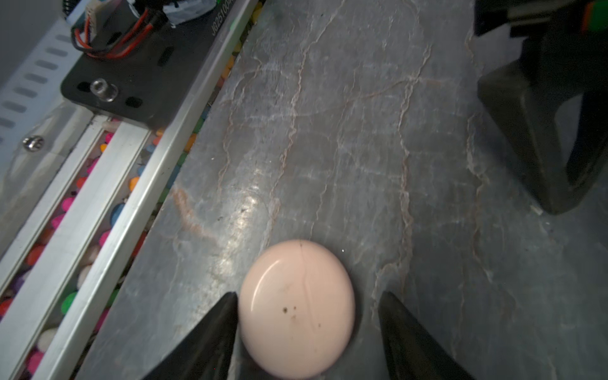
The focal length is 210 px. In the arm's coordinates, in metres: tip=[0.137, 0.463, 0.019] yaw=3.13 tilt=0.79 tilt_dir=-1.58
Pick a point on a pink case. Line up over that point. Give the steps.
Pink case: at (298, 309)
Spot straight below the gripper: (306, 306)
Gap right in the picture ≈ -0.003 m
Gap up in the picture ≈ 0.001 m
Picture right, in the arm's axes = (cos(yaw), sin(yaw)) = (cos(3.13), sin(3.13)) = (-1.000, 0.012)
Picture up, in the arm's axes = (-sin(yaw), cos(yaw)) = (-0.012, -1.000)
Move = gap right × picture right + gap up × picture up = -0.003 × (-1.000, 0.012) + 0.001 × (-0.012, -1.000) = (0.003, -0.001) m
Goal = tip + move = (0.137, 0.463) + (0.003, -0.001) = (0.140, 0.462) m
Length of the move = √(0.003² + (-0.001)²) = 0.003 m
Lined up already (within 0.02 m)? 0.003 < 0.02, so yes
